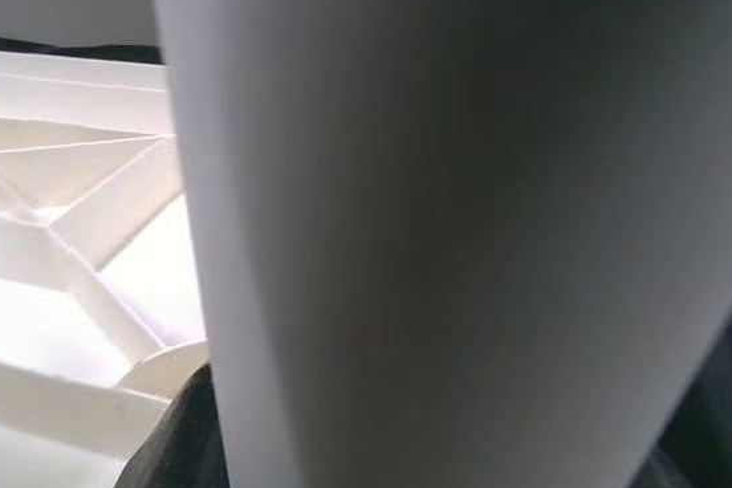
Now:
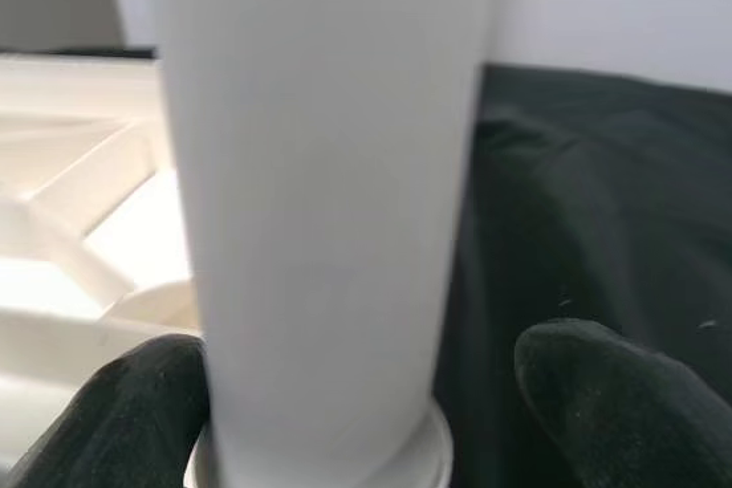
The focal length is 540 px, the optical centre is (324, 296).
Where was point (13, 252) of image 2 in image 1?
[28, 283]
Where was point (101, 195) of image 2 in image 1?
[125, 216]
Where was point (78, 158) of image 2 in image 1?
[104, 175]
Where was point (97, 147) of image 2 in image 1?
[124, 164]
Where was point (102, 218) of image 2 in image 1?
[125, 243]
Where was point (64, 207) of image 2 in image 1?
[85, 230]
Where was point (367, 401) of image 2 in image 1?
out of view
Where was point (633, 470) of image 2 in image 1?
on the gripper
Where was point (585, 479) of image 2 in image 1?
on the gripper
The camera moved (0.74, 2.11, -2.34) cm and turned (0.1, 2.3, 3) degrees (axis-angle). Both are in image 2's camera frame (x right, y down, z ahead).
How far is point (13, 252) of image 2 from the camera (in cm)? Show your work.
Same point in image 1: (28, 283)
Lens distortion: small
With the camera's turn undone = (28, 283) rotated by (-0.1, -2.3, -3) degrees = (-1, 300)
Disparity in y = 300 − 252 = 48 px
Pixels from centre = 300 − 296 = 4 px
Depth = (focal length × move down − pixels from centre × move ahead) ÷ disparity = (540 × 2.11 − 4 × (-2.34)) ÷ 48 = (1139.4 − (-9.36)) ÷ 48 = 1148.76 ÷ 48 = 23.9 cm
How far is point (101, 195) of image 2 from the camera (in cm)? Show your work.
Same point in image 1: (125, 216)
Lens distortion: small
With the camera's turn undone = (125, 216) rotated by (-0.1, -2.3, -3) degrees = (96, 227)
Disparity in y = 227 − 195 = 32 px
Pixels from centre = 227 − 296 = -69 px
Depth = (focal length × move down − pixels from centre × move ahead) ÷ disparity = (540 × 2.11 − (-69) × (-2.34)) ÷ 32 = (1139.4 − 161.46) ÷ 32 = 977.94 ÷ 32 = 30.6 cm
